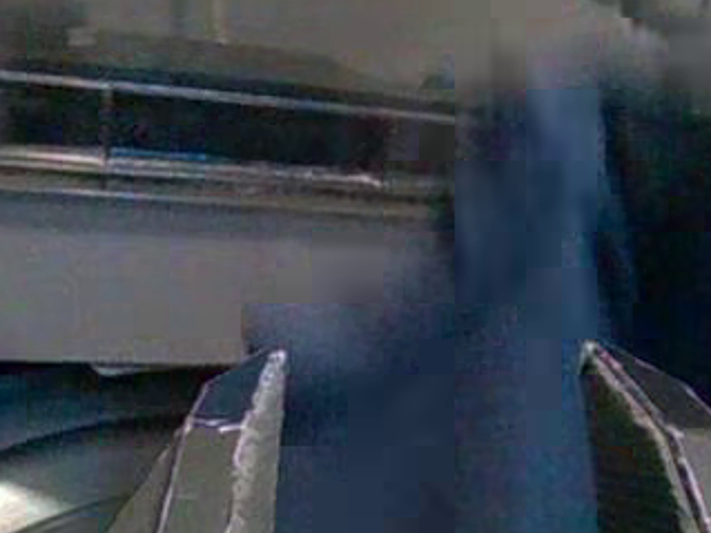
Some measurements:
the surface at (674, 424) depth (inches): 3.4
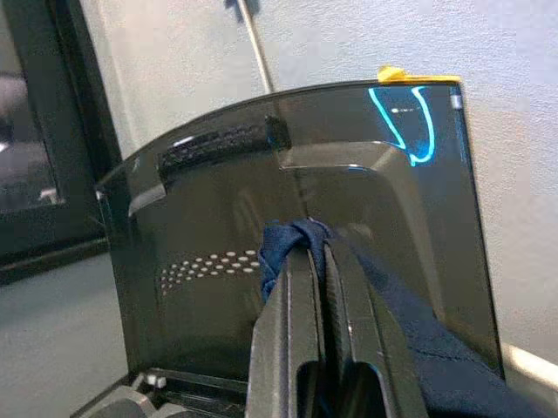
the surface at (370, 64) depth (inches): 17.1
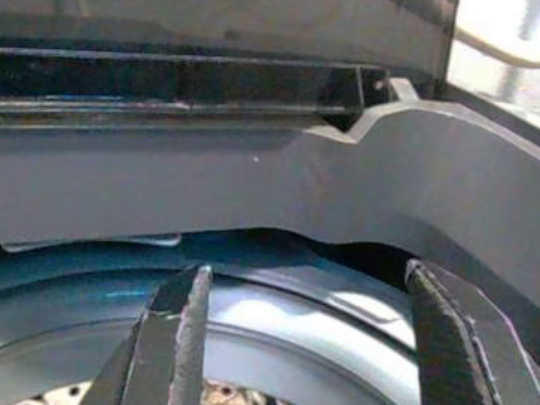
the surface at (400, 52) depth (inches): 14.4
